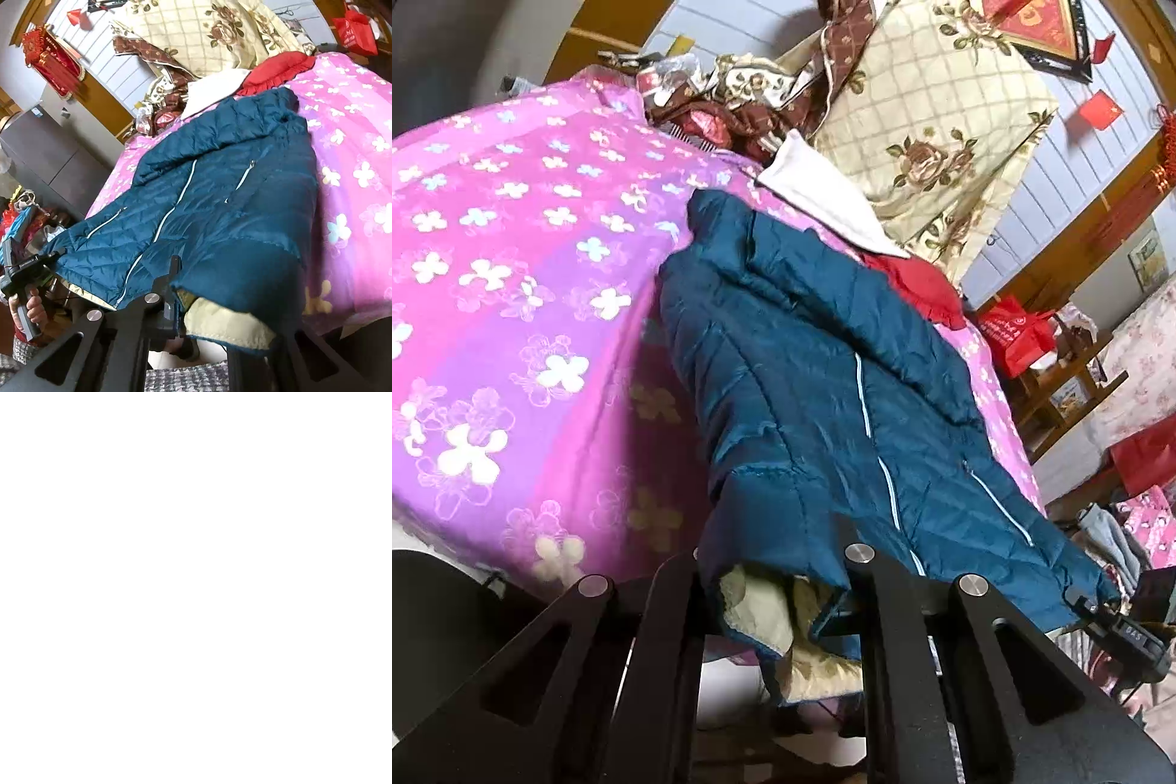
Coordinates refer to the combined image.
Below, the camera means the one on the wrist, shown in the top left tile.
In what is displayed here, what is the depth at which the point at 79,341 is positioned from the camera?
0.044m

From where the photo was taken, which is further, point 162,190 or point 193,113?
point 193,113

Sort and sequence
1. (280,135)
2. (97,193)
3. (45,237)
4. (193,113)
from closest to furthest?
(280,135) → (193,113) → (45,237) → (97,193)

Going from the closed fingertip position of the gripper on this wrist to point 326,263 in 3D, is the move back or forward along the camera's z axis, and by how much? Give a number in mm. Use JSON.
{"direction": "forward", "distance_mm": 38}

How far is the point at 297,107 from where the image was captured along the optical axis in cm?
40.1

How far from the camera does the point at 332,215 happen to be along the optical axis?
0.194 metres

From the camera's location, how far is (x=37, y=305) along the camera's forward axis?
0.218 meters

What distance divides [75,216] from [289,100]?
65.48 inches

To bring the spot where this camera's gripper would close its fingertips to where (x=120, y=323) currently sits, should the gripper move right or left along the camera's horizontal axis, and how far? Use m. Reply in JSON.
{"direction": "left", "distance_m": 0.023}

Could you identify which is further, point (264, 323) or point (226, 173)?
point (226, 173)

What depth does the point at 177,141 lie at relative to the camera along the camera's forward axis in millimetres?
493

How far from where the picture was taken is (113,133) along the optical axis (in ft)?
5.338

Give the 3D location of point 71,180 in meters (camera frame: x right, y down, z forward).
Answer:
(-1.068, -0.154, 1.340)

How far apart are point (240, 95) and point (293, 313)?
82.7 cm

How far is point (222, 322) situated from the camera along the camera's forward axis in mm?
61

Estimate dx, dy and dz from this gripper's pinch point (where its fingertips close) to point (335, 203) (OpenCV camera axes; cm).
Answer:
(19.7, -4.3, 7.5)

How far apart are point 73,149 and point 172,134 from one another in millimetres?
1399

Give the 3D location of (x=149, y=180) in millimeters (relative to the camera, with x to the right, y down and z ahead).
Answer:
(-135, -48, 540)

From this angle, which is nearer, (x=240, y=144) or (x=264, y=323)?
(x=264, y=323)

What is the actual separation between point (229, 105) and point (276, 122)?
0.610ft

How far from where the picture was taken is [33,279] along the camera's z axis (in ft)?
0.791

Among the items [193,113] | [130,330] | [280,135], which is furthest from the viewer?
[193,113]

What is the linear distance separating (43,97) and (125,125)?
114.9cm

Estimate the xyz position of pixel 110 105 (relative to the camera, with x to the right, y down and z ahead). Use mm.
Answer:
(-735, -827, 1396)

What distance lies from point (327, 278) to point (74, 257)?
0.410m

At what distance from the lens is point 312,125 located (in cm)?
32.7

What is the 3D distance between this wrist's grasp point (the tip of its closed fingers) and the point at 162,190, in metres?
0.335
